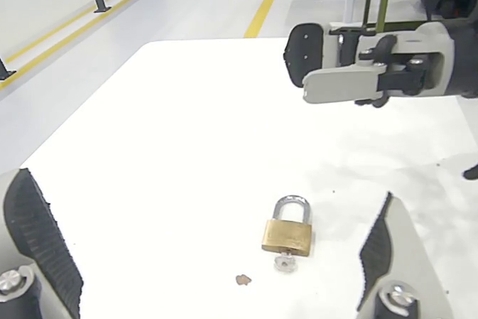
Tell me if the gold lock is wider than 7 cm.
(a) Yes (b) No
b
From where this photo was taken, how far away is the gold lock?
(a) 32.5 cm (b) 64.6 cm
a
